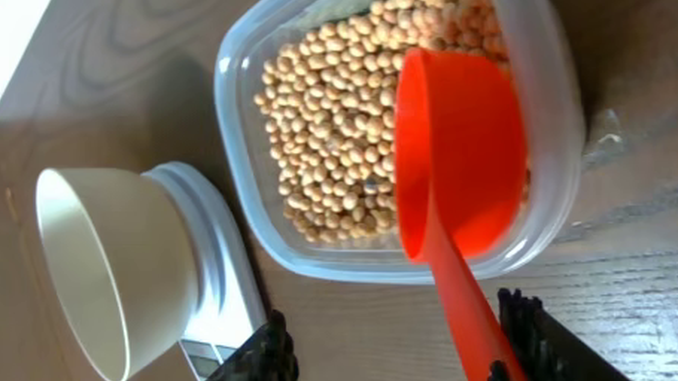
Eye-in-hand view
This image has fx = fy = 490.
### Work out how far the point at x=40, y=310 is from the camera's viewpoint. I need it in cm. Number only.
104.6

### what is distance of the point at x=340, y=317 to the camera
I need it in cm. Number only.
33.1

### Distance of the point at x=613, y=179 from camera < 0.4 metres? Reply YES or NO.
YES

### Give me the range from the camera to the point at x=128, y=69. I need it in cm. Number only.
48.2

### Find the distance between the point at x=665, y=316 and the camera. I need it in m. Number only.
0.178

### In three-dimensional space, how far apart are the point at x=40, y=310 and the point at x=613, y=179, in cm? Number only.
114.7

